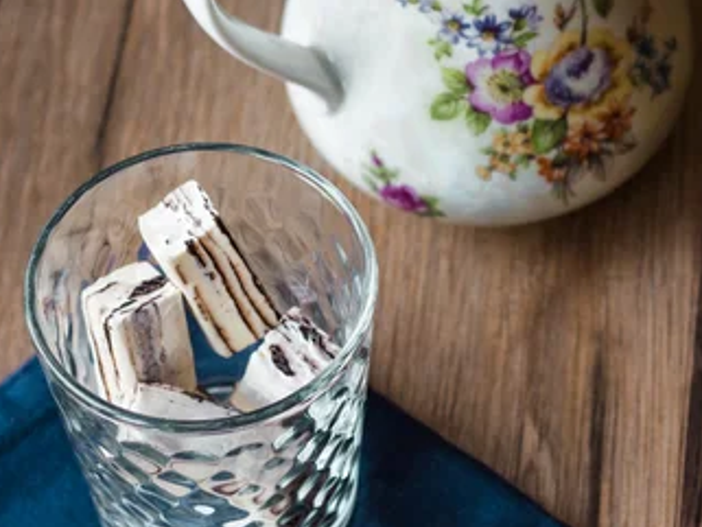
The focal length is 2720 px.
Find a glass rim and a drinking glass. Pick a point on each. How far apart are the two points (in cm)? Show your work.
Glass rim: pixel (235, 418), depth: about 66.4 cm
Drinking glass: pixel (232, 460), depth: about 69.0 cm
Gap across the image: about 1.3 cm
Depth gap = 69.0 - 66.4 = 2.6 cm
Total distance = sqrt(gap across the image^2 + depth gap^2) = sqrt(1.3^2 + 2.6^2) = 2.9 cm
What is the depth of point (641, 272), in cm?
79.3
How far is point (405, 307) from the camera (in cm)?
78.6
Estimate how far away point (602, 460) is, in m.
0.76
